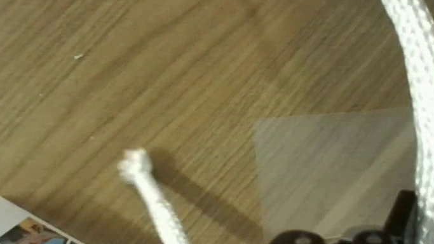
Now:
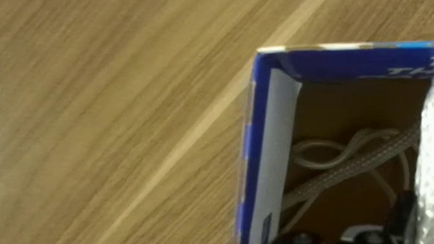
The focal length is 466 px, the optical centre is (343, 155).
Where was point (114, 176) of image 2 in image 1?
out of view
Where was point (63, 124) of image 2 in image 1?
out of view
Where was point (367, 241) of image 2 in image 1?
on the gripper
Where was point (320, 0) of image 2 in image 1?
out of view
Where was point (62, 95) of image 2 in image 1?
out of view
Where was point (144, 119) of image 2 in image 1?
out of view
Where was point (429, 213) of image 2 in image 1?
on the gripper
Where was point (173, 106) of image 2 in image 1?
out of view
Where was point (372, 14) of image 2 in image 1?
out of view
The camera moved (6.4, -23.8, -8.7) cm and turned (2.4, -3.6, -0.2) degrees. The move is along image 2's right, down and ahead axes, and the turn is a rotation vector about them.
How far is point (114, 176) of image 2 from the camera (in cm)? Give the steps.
Same point in image 1: out of view, so can't triangulate
Estimated depth ≈ 36.8 cm
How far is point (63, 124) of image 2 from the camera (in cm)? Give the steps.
Same point in image 1: out of view, so can't triangulate
Estimated depth ≈ 35.6 cm
